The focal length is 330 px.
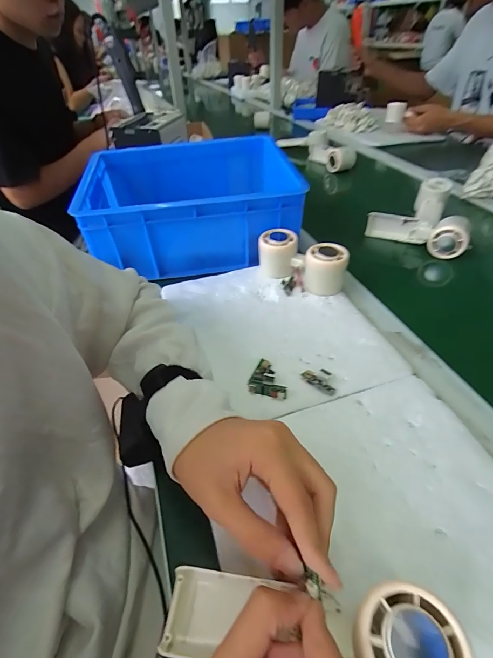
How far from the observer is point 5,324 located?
22.0 cm

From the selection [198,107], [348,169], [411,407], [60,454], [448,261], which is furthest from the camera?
[198,107]

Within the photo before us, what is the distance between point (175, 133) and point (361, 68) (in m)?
1.022

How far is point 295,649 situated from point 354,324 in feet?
1.068

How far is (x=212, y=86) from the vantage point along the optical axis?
229.2 centimetres

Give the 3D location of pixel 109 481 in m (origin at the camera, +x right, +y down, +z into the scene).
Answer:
(-0.130, 0.145, 0.319)

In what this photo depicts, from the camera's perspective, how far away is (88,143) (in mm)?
857

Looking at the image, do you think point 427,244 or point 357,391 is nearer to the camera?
point 357,391

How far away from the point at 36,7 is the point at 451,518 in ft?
3.497

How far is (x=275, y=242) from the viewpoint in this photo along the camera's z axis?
0.485 m

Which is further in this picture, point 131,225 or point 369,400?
point 131,225

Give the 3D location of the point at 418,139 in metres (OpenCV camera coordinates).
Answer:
(0.555, -0.610, 1.081)

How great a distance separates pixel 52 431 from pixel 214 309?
247mm

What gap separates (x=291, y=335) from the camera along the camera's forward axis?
41.9cm

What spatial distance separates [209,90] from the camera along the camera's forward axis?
2298mm

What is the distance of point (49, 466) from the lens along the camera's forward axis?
0.278 m

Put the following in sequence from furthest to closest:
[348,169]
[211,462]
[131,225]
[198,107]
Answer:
1. [198,107]
2. [348,169]
3. [131,225]
4. [211,462]

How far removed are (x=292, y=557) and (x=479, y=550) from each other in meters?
0.152

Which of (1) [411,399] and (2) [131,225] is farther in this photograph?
(2) [131,225]

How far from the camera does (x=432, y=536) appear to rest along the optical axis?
0.835 feet

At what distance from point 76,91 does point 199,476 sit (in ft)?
6.893

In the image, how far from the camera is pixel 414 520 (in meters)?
0.263

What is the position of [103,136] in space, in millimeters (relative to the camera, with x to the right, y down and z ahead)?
(-367, -494, 861)
